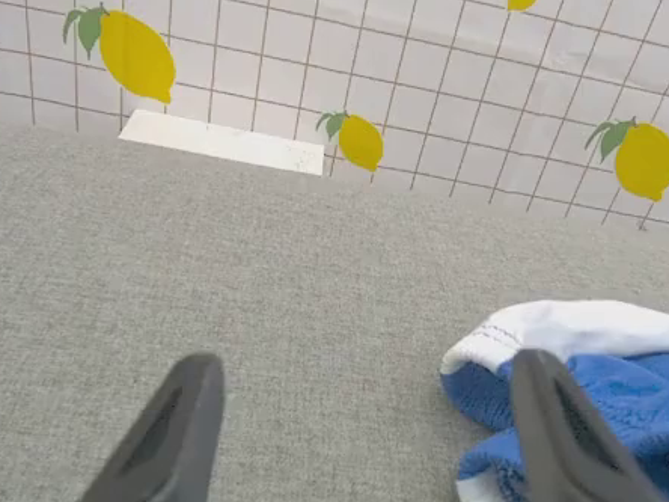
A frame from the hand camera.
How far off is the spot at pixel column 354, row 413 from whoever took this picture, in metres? It's 0.220 m away.
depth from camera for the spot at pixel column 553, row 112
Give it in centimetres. Its depth is about 84.9 cm.
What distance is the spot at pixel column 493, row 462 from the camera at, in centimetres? The camera is 19.4 cm from the spot at pixel column 493, row 462.
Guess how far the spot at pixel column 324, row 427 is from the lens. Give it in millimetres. Depth: 213 mm.
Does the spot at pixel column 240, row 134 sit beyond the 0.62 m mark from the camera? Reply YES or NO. YES
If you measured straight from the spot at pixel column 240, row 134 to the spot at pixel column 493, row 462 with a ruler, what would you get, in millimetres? Around 708 mm.
